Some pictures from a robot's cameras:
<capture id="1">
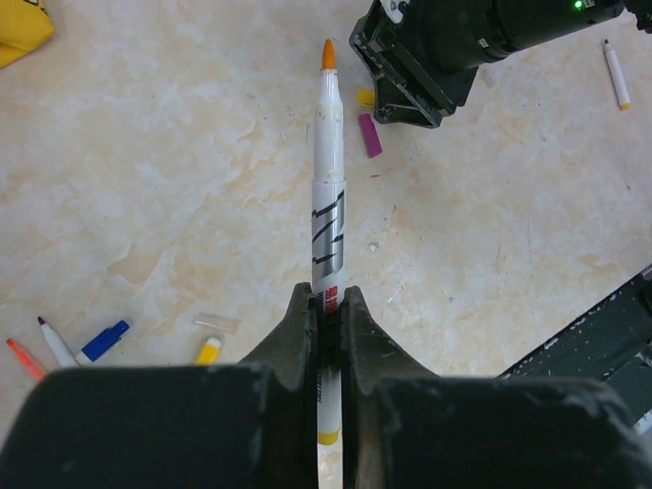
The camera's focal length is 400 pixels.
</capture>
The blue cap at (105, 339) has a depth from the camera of 29 centimeters.
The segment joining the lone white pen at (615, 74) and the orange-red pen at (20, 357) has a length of 65 centimeters.
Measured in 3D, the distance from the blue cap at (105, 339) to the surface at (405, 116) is 30 centimeters.
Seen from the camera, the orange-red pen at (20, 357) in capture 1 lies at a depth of 28 centimeters.
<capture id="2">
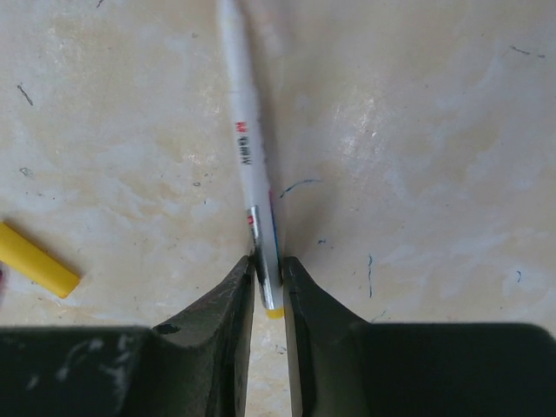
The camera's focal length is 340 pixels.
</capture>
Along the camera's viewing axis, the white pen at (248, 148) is 12 centimeters out.
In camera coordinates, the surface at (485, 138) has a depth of 12 centimeters.
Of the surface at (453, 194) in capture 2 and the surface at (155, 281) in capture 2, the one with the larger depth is the surface at (155, 281) in capture 2.
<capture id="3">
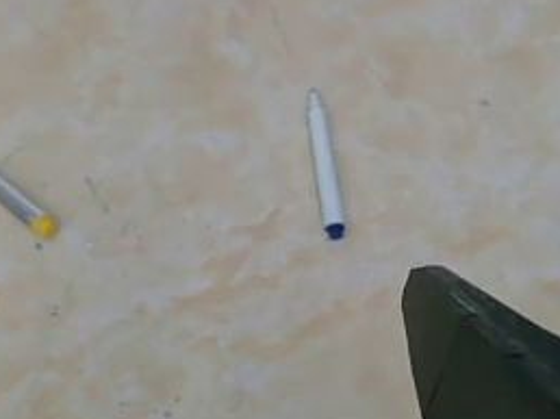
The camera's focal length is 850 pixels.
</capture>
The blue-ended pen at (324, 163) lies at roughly 42 centimeters from the camera.
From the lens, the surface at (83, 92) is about 46 centimeters away.
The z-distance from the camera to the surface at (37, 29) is 48 centimeters.
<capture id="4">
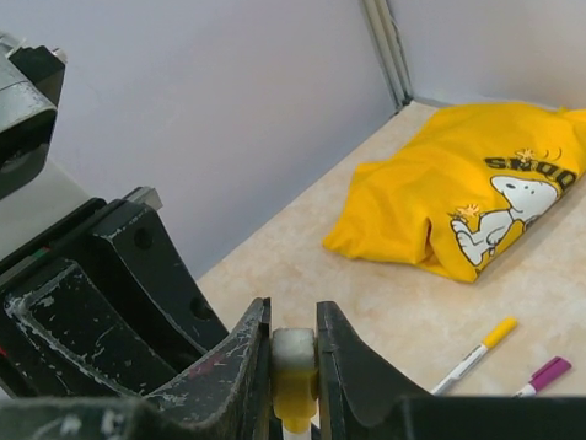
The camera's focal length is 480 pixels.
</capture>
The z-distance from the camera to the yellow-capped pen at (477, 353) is 46 centimeters.
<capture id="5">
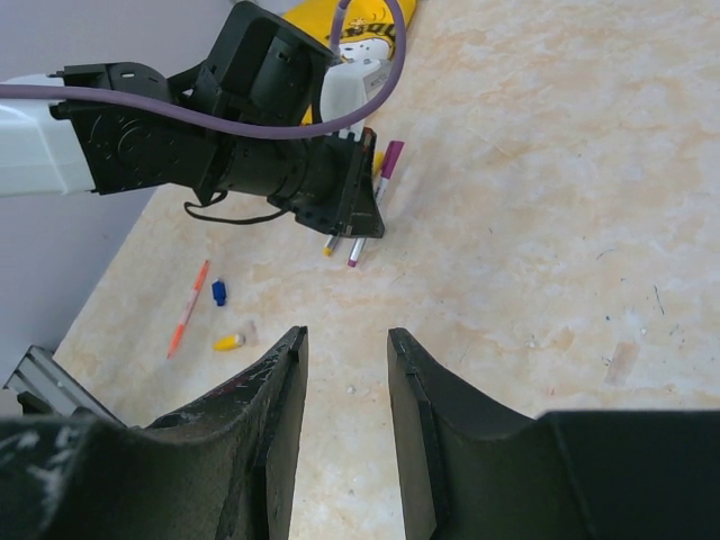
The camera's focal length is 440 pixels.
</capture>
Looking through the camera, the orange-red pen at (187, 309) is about 58 centimeters away.
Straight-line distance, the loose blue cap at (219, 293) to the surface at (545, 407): 39 centimeters.
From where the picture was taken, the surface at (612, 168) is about 40 centimeters away.
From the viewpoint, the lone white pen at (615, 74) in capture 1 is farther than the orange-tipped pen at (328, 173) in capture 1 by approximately 35 centimeters.
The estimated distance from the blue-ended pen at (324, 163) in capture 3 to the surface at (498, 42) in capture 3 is 12 centimeters.
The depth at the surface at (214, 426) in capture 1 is 3 centimeters.
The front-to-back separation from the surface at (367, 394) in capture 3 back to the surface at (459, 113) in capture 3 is 6 centimeters.
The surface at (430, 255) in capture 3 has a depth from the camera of 40 centimeters.
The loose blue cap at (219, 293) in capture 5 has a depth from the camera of 55 centimeters.
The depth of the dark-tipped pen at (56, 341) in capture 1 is 29 centimeters.
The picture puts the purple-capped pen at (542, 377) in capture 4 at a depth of 42 centimeters.
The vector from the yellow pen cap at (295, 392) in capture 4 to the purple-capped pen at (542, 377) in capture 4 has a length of 38 centimeters.
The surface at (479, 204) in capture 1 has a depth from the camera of 40 centimeters.
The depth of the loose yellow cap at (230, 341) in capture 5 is 51 centimeters.
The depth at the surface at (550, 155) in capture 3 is 42 centimeters.
